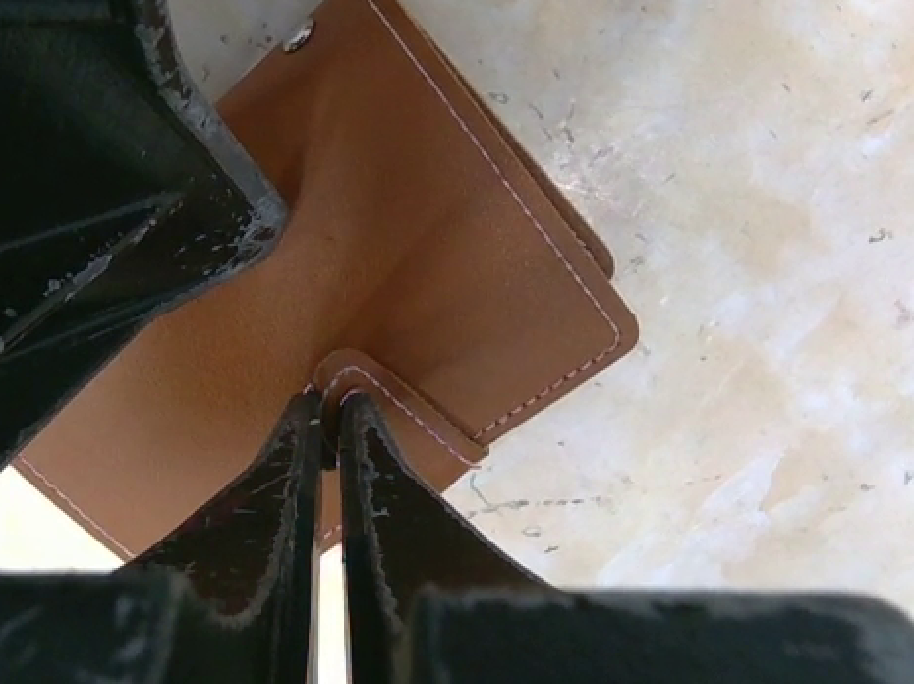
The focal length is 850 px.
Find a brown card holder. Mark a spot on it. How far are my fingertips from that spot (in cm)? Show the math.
Where the fingertips would meet: pixel (333, 406), depth ~ 14.9 cm
Brown card holder: pixel (427, 297), depth ~ 15.0 cm
Ahead = object depth - fingertip depth = 15.0 - 14.9 = 0.1 cm
Right of the fingertips ~ 1.6 cm
Down from the fingertips ~ -1.9 cm
Total distance = sqrt(ahead**2 + right**2 + down**2) = sqrt(0.1**2 + 1.6**2 + (-1.9)**2) = 2.5 cm
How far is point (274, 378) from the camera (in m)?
0.158
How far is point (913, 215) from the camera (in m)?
0.156
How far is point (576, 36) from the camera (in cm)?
14.6
